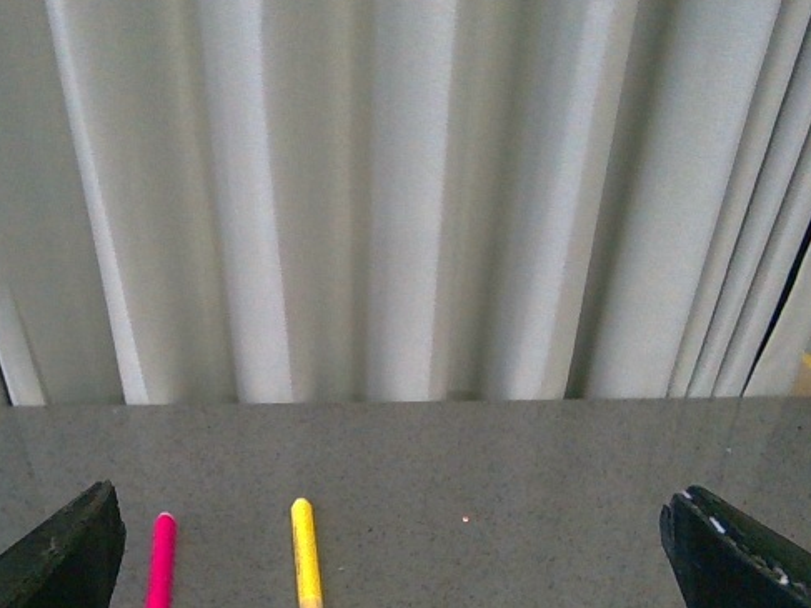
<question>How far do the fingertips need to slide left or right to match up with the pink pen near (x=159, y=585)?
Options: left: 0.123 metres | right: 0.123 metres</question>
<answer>left: 0.123 metres</answer>
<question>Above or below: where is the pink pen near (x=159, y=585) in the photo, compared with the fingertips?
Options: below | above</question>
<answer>below</answer>
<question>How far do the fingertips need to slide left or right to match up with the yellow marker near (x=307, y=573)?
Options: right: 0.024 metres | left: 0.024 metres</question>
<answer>left: 0.024 metres</answer>
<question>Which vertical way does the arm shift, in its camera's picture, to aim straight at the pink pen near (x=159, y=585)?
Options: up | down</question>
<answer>down</answer>
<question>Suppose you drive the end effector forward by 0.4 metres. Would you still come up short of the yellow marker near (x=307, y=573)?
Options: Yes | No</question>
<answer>No</answer>
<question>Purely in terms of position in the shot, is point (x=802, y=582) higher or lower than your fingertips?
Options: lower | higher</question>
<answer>lower</answer>
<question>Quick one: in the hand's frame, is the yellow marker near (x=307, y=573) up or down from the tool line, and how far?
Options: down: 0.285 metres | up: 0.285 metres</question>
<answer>down: 0.285 metres</answer>
